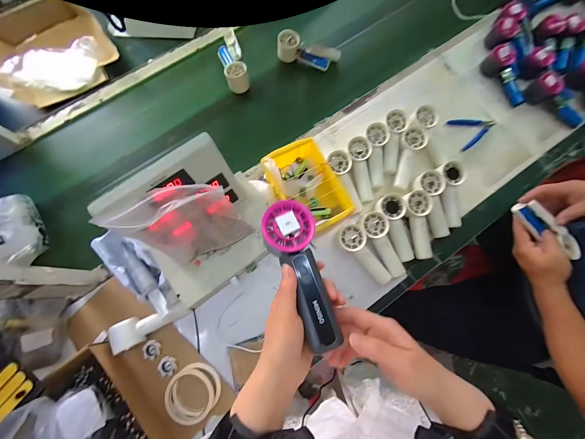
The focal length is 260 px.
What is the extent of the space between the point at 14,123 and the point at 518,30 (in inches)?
55.24

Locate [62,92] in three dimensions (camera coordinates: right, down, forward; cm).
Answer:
(-65.4, -36.0, 72.6)

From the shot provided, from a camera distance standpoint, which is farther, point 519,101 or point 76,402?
point 519,101

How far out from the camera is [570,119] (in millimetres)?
652

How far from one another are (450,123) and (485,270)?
0.462 meters

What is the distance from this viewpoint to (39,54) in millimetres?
711

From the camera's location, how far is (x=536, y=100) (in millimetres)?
645

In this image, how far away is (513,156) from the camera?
2.061 ft

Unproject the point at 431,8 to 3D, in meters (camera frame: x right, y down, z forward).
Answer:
(0.404, -0.611, 0.741)

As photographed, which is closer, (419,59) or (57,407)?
(57,407)

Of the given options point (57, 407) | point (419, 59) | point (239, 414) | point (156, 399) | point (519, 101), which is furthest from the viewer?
point (419, 59)

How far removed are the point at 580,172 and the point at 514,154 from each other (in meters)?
0.769

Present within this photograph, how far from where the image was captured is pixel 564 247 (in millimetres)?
514

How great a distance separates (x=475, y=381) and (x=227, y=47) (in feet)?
5.100

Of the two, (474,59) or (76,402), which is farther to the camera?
(474,59)

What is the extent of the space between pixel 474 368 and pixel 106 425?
1301 millimetres

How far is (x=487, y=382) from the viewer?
1.074 m

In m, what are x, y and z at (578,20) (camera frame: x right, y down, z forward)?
(0.747, -0.520, 0.666)

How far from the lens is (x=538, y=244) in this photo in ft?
1.751

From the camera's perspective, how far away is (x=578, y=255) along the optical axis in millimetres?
524

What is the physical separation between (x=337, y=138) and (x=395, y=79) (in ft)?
0.732

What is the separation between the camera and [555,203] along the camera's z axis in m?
0.538

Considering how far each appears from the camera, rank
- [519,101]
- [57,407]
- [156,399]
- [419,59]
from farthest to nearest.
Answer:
[419,59], [519,101], [156,399], [57,407]
